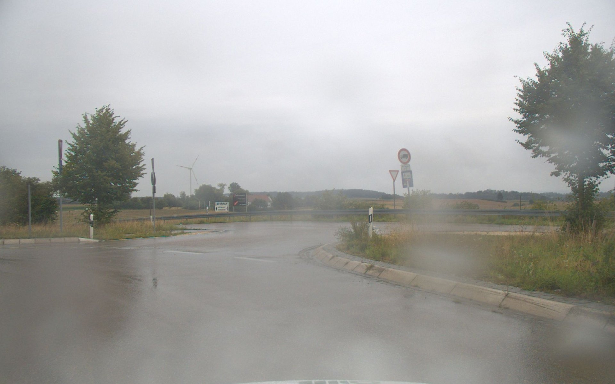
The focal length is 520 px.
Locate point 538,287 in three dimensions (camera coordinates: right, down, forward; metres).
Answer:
(3.23, 1.35, 7.40)

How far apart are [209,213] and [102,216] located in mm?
15220

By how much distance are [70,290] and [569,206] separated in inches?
742

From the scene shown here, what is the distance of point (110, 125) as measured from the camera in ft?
91.3

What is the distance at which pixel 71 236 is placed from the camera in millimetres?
20973

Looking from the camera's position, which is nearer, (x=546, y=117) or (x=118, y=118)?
(x=546, y=117)

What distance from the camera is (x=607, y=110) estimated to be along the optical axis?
46.4 ft

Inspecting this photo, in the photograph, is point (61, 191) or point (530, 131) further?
point (61, 191)

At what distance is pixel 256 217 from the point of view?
1624 inches

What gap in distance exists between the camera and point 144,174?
29910 mm

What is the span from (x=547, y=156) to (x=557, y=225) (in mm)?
2250

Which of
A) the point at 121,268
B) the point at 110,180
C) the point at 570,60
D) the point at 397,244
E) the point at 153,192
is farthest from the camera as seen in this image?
the point at 110,180

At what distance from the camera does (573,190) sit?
15697 mm

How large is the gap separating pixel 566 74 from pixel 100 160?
75.4 feet

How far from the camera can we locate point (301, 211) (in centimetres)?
3862

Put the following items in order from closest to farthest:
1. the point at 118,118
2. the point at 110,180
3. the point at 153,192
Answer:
the point at 153,192
the point at 110,180
the point at 118,118

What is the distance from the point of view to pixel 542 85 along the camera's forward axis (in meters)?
15.4

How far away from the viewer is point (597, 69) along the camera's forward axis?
14.7 metres

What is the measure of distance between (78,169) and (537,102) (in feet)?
73.3

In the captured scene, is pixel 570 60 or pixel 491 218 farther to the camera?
pixel 491 218

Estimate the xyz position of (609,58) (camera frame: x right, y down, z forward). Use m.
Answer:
(8.44, -3.53, 14.68)

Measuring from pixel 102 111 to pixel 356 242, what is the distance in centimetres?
2018

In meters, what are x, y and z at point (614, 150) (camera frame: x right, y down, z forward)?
(8.49, -1.04, 14.54)
